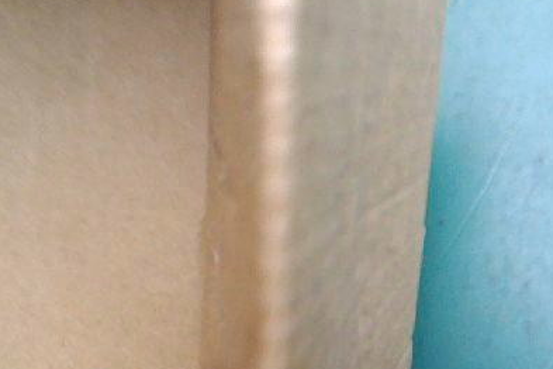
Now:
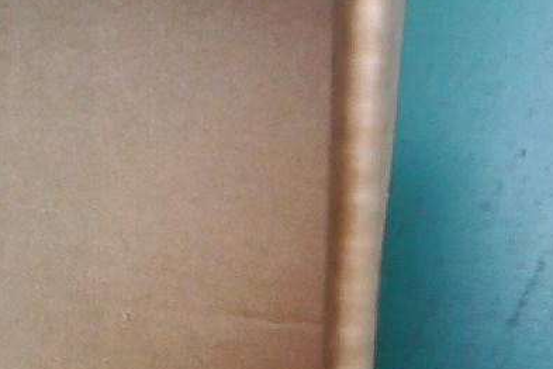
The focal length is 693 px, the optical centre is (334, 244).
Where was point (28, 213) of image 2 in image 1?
out of view
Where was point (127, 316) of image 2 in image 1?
out of view
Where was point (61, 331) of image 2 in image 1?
out of view
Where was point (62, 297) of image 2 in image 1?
out of view
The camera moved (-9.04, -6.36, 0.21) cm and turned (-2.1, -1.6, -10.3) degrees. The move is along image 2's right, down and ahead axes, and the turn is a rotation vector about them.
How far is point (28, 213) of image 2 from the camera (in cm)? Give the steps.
Match in image 1: out of view, so can't triangulate
Estimated depth ≈ 16.6 cm
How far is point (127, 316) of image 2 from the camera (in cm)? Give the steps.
Match in image 1: out of view, so can't triangulate
Estimated depth ≈ 16.9 cm
